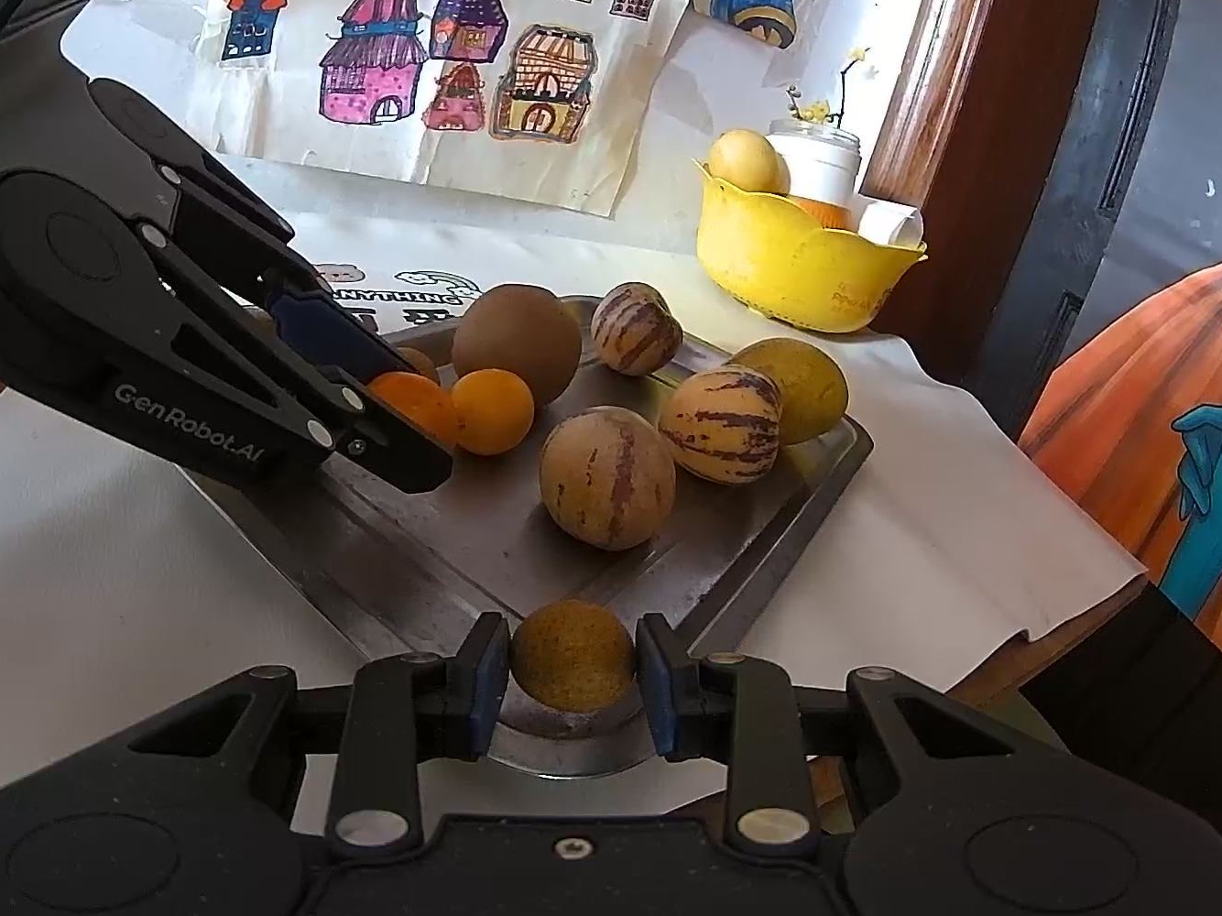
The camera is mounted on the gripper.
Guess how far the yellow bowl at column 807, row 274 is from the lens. 479 millimetres
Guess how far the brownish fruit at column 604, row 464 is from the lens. 219 millimetres
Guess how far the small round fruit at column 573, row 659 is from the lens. 133 millimetres
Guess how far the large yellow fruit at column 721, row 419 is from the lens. 265 millimetres
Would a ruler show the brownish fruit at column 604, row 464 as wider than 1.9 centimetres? Yes
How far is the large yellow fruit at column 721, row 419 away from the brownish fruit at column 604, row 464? 69 millimetres
